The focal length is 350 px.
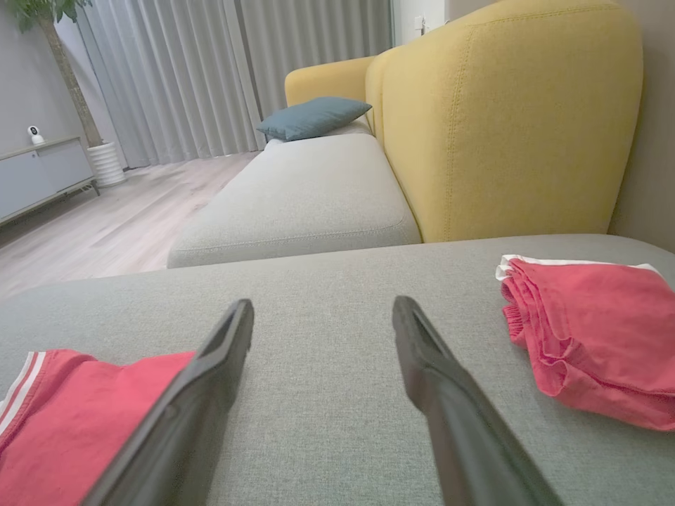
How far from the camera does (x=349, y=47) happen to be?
11.149 ft

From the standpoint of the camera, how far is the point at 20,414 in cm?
25.3

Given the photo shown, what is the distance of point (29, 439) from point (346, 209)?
626 millimetres

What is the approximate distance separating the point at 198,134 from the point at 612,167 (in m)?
3.892

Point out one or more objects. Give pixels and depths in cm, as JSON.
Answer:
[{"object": "garment", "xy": [72, 422], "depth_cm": 24.6}]

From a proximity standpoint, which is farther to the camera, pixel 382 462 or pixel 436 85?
pixel 436 85

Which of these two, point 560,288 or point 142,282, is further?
point 142,282

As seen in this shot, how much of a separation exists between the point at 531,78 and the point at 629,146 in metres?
0.201

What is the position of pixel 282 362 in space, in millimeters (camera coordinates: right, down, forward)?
(-52, 103, 317)

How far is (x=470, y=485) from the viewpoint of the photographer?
5.9 centimetres

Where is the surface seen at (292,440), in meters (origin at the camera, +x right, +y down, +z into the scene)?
(-0.034, 0.142, 0.250)

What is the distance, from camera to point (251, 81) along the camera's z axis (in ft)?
11.569

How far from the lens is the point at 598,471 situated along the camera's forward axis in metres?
0.211

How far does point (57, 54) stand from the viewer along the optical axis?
281.4 centimetres

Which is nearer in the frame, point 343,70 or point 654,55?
point 654,55

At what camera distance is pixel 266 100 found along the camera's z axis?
3604 millimetres

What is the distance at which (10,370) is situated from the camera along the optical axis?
1.176 ft

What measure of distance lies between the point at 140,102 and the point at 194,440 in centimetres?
442.5
